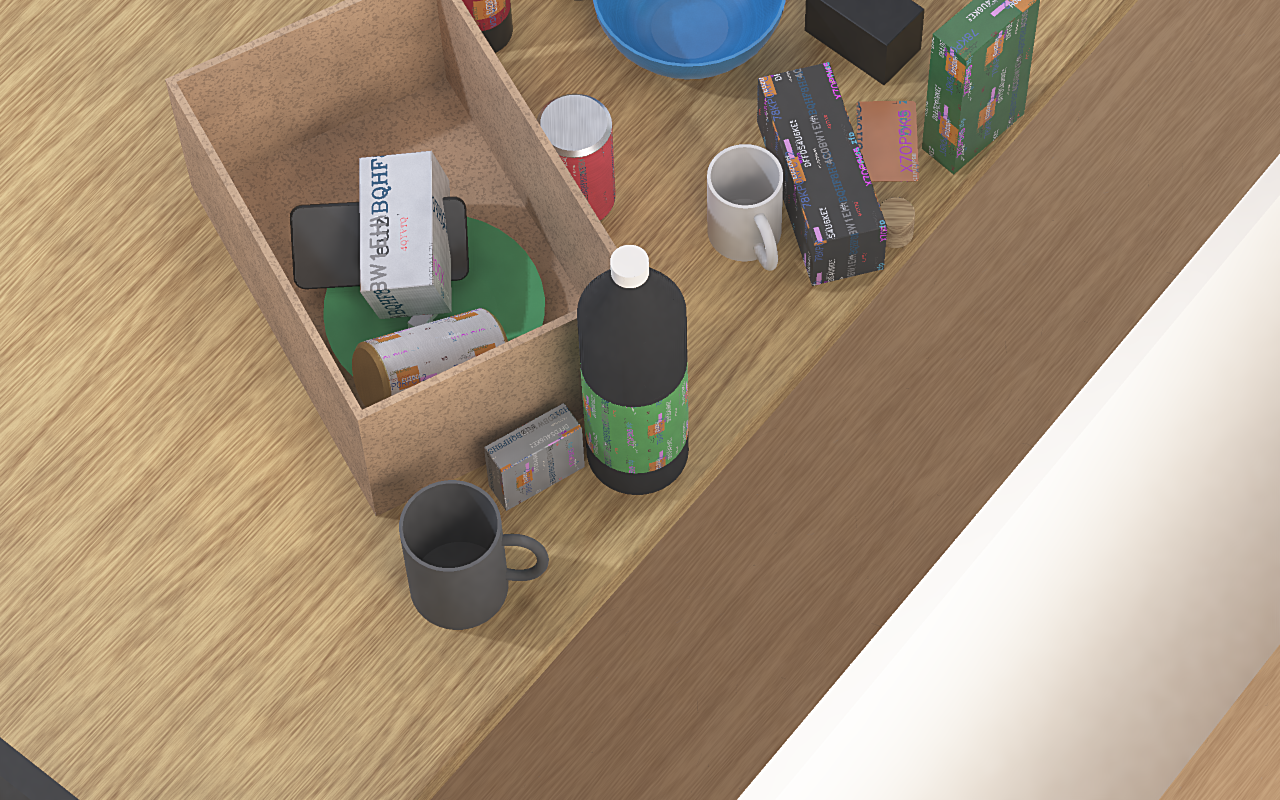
Q: distance camera the can at (583, 146)
(in metres) No need to be exact.
A: The can at (583, 146) sits about 2.9 meters away.
Q: So how far away from us is the spot at (731, 177) in this picture? (in metres) No need to be exact.
A: Roughly 3.0 meters.
Q: what is distance of the mug at (745, 204) to the camera
(in metres) No need to be exact.
A: Its depth is about 3.1 meters.
Q: Which one is more distant from the lens: the box at (534, 456) or the spot at (952, 227)?
A: The spot at (952, 227) lies farther out.
Q: The spot at (257, 547): more than 1.8 meters from the lens or not? Reply YES or NO.
A: YES
